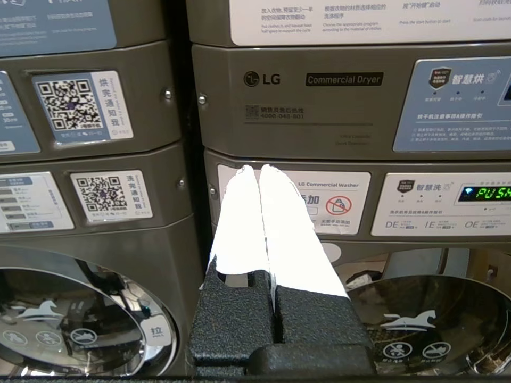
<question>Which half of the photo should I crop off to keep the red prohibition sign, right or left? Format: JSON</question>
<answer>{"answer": "left"}</answer>
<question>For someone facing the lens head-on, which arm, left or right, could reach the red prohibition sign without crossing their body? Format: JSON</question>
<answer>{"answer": "left"}</answer>
